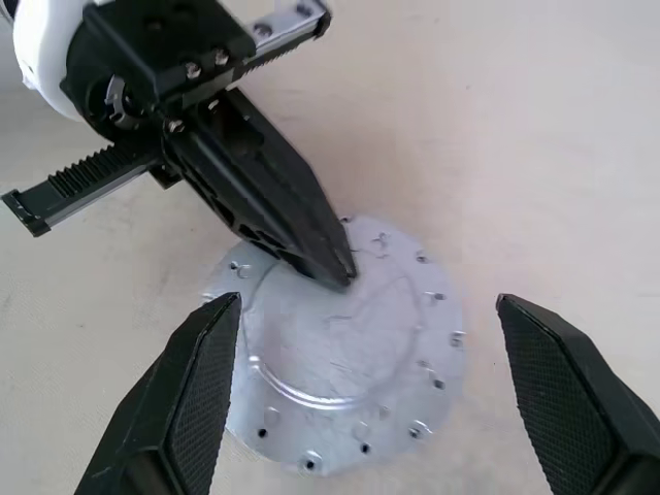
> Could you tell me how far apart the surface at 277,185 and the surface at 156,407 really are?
7.4 centimeters
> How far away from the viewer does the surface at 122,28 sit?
10.4 centimeters
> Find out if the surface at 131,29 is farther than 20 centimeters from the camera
no
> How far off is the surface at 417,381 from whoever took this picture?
13.6 centimeters
